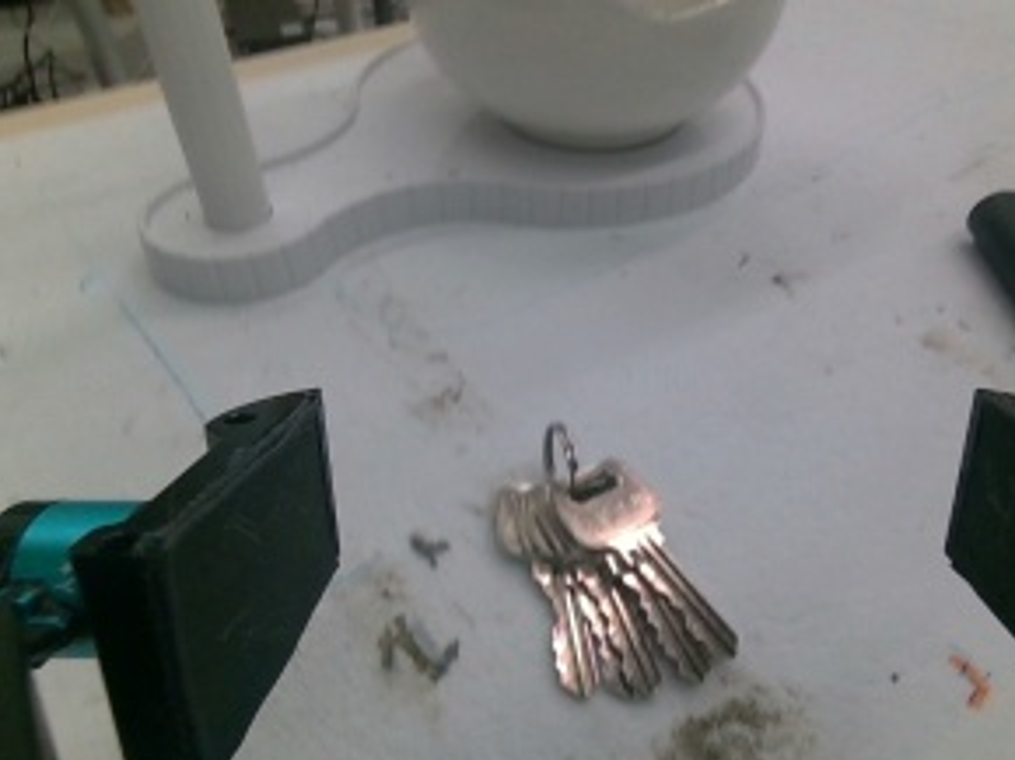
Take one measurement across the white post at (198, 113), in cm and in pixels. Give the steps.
True size ≈ 1.8 cm
Edges: (174, 121), (238, 102)
Apparent size = √((238 - 174)² + (121 - 102)²) = 67 px
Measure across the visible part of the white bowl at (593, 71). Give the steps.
True size ≈ 10.0 cm
Edges: (446, 73), (743, 73)
Apparent size = 743 - 446 = 297 px
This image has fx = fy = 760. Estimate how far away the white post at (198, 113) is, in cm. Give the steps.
Depth = focal length × true size / apparent size = 760 × 1.8 / 67 = 20.4 cm
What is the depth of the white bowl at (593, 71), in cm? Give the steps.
Depth = focal length × true size / apparent size = 760 × 10.0 / 297 = 25.6 cm
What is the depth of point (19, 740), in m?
0.050
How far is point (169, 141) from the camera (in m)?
0.296
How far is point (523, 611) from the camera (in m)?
0.161
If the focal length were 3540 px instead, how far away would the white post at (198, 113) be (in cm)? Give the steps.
Depth = focal length × true size / apparent size = 3540 × 1.8 / 67 = 95.1 cm
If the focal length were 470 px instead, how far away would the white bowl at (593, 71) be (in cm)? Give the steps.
Depth = focal length × true size / apparent size = 470 × 10.0 / 297 = 15.8 cm
